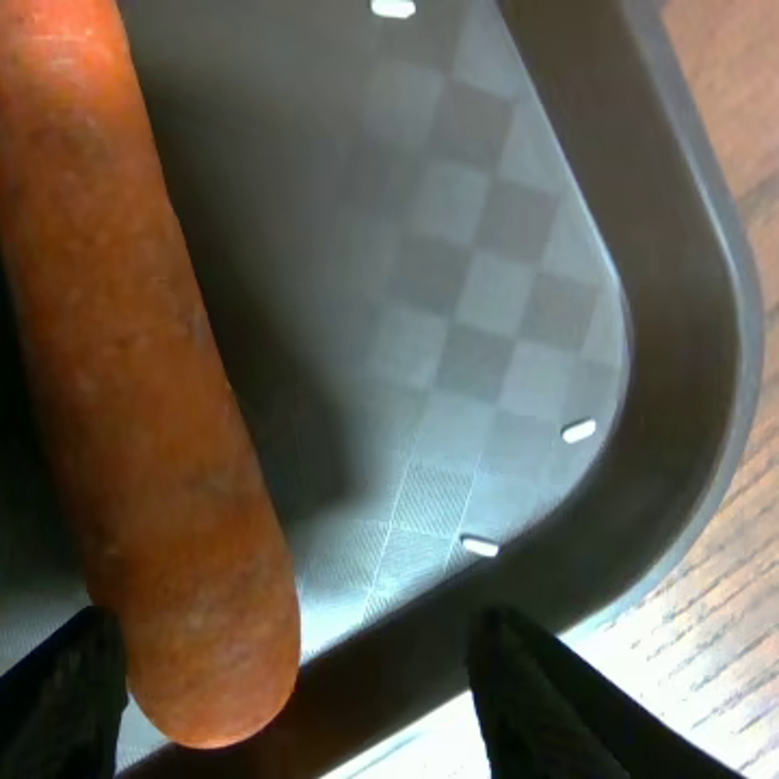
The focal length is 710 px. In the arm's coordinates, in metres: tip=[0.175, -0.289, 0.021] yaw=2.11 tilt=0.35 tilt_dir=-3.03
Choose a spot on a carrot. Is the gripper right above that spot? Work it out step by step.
Carrot: at (148, 442)
Where the gripper would land: (291, 637)
Error right in the image ≈ -0.019 m
Error up in the image ≈ 0.027 m
Image right, in the arm's axes = (cos(yaw), sin(yaw)) = (cos(2.11), sin(2.11)) = (-0.513, 0.858)
Image up, in the arm's axes = (-sin(yaw), cos(yaw)) = (-0.858, -0.513)
Move = error right × image right + error up × image up = -0.019 × (-0.513, 0.858) + 0.027 × (-0.858, -0.513) = (-0.013, -0.030) m
New position = tip + move = (0.175, -0.289) + (-0.013, -0.030) = (0.162, -0.319) m
Distance to move = √((-0.013)² + (-0.030)²) = 0.033 m
Lined up (within 0.02 m)? 0.033 ≥ 0.02, so no
